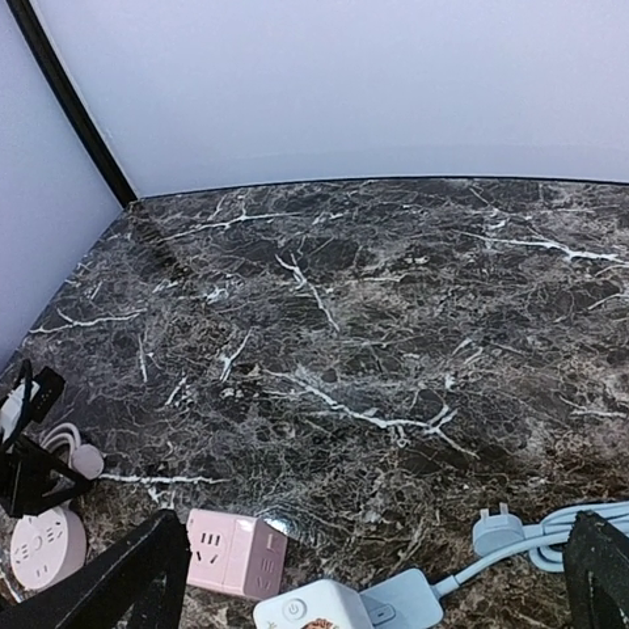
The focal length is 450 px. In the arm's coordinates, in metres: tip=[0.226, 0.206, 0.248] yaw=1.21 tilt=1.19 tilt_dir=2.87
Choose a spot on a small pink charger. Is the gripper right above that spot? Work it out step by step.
Small pink charger: at (236, 549)
Spot straight below the gripper: (450, 613)
Gap right in the image ≈ -0.140 m
Gap up in the image ≈ 0.039 m
Image right, in the arm's axes = (cos(yaw), sin(yaw)) = (cos(1.21), sin(1.21)) = (0.353, 0.936)
Image up, in the arm's axes = (-sin(yaw), cos(yaw)) = (-0.936, 0.353)
Move = gap right × image right + gap up × image up = -0.140 × (0.353, 0.936) + 0.039 × (-0.936, 0.353) = (-0.086, -0.117) m
New position = tip + move = (0.226, 0.206) + (-0.086, -0.117) = (0.140, 0.089) m
Distance to move = √((-0.086)² + (-0.117)²) = 0.145 m
Lined up (within 0.02 m)? 0.145 ≥ 0.02, so no
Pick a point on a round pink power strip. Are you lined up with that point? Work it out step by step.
Round pink power strip: at (50, 540)
Spot straight below the gripper: (450, 613)
Gap right in the image ≈ -0.382 m
Gap up in the image ≈ 0.029 m
Image right, in the arm's axes = (cos(yaw), sin(yaw)) = (cos(1.21), sin(1.21)) = (0.353, 0.936)
Image up, in the arm's axes = (-sin(yaw), cos(yaw)) = (-0.936, 0.353)
Move = gap right × image right + gap up × image up = -0.382 × (0.353, 0.936) + 0.029 × (-0.936, 0.353) = (-0.162, -0.347) m
New position = tip + move = (0.226, 0.206) + (-0.162, -0.347) = (0.064, -0.141) m
Distance to move = √((-0.162)² + (-0.347)²) = 0.383 m
Lined up (within 0.02 m)? 0.383 ≥ 0.02, so no
